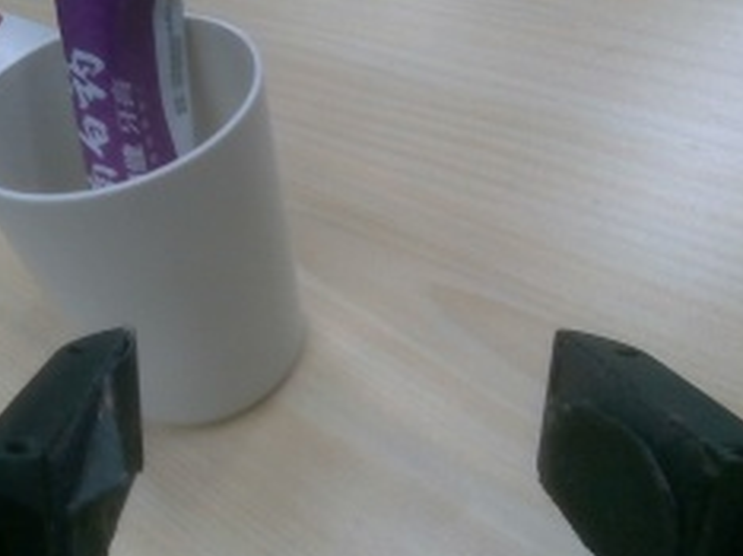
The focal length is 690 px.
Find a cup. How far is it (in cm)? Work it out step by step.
Location: (153, 255)
Opposite edges: (8, 235), (278, 191)
Apparent span = sqrt((278 - 8)^2 + (235 - 191)^2) = 274 px
Real span ≈ 6.5 cm
Distance from the camera = focal length * real span / apparent span = 690 * 6.5 / 274 = 16.4 cm
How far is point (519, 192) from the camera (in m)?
0.259
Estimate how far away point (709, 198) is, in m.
0.242
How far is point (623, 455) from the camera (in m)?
0.080
